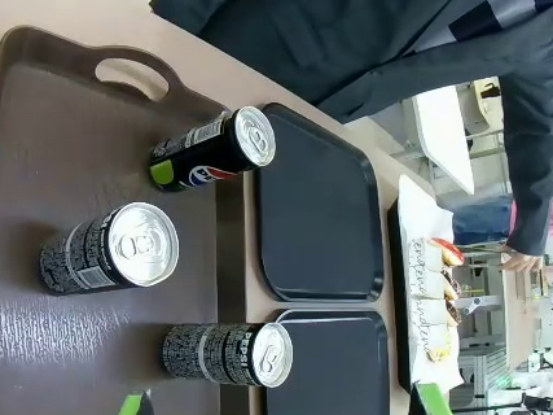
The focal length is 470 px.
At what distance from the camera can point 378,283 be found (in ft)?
2.635

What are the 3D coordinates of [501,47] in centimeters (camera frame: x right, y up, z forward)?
(32.6, 24.2, 60.8)

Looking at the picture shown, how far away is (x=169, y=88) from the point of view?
455 mm

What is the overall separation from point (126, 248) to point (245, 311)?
0.774 feet

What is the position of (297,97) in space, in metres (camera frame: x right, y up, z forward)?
(0.031, 0.166, 0.697)

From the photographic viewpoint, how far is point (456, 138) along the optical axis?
6.148 feet

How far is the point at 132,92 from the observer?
435 mm

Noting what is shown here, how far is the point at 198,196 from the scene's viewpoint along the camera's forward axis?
48.5 centimetres

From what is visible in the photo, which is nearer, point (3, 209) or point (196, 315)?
point (3, 209)

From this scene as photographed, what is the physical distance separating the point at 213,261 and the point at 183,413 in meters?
0.160

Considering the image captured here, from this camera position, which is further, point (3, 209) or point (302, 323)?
point (302, 323)

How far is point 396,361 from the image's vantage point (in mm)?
846

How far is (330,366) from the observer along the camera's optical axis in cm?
64.1

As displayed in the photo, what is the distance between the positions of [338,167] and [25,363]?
0.565m

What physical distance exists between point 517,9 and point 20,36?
60.7cm

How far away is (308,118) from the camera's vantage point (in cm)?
69.4

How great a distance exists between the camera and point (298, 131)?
67.0cm

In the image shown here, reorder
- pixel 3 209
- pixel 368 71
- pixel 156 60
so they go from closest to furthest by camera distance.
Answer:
1. pixel 3 209
2. pixel 156 60
3. pixel 368 71

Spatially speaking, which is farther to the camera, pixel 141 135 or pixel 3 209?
pixel 141 135

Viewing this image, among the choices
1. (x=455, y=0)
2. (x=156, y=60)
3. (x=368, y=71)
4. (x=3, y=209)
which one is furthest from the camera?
(x=368, y=71)

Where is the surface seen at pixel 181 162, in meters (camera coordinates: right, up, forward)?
(-0.082, 0.040, 0.404)

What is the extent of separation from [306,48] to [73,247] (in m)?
0.487

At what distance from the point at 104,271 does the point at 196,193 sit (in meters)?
0.223
